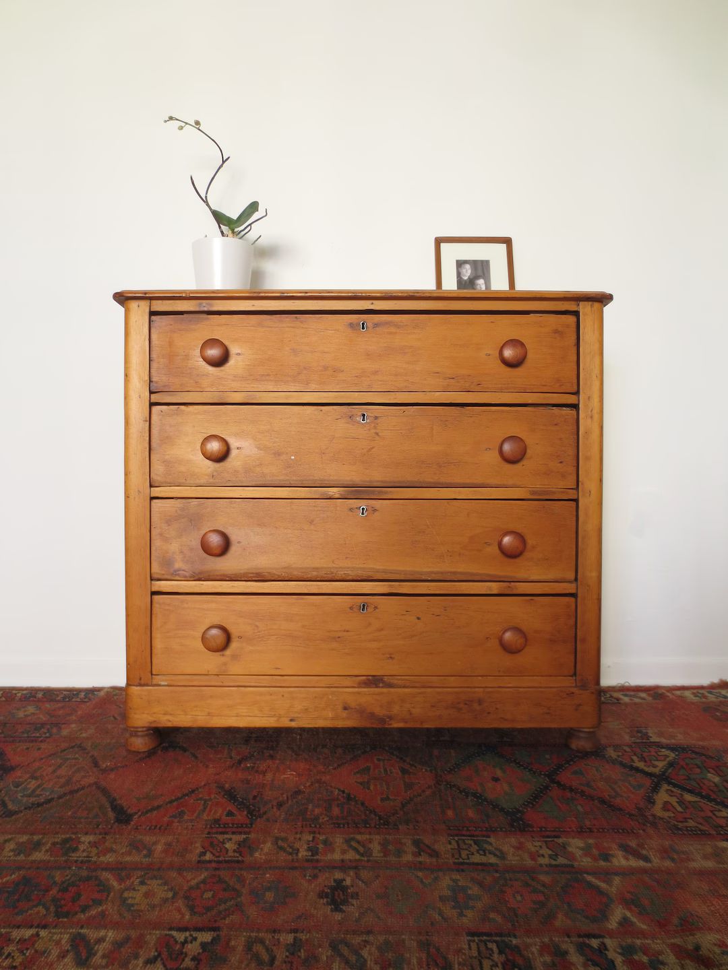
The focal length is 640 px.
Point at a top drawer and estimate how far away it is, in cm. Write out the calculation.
Pixel: (363, 351)
Edge pixels: (150, 351), (575, 354)
Size in the image = sqrt((575 - 150)^2 + (354 - 351)^2) = 425 px
Physical size ≈ 81.2 cm
Depth = focal length * physical size / size in the image = 640 * 81.2 / 425 = 122.3 cm
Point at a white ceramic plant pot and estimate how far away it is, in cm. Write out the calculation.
Pixel: (222, 263)
Edge pixels: (192, 256), (251, 269)
Size in the image = sqrt((251 - 192)^2 + (269 - 256)^2) = 60 px
Physical size ≈ 13.1 cm
Depth = focal length * physical size / size in the image = 640 * 13.1 / 60 = 139.7 cm
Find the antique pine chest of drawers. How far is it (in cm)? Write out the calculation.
Pixel: (364, 511)
Edge pixels: (127, 519), (597, 500)
Size in the image = sqrt((597 - 127)^2 + (519 - 500)^2) = 470 px
Physical size ≈ 89.7 cm
Depth = focal length * physical size / size in the image = 640 * 89.7 / 470 = 122.1 cm
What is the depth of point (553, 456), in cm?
122.9
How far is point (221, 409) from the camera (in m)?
1.224
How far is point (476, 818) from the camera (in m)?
1.074
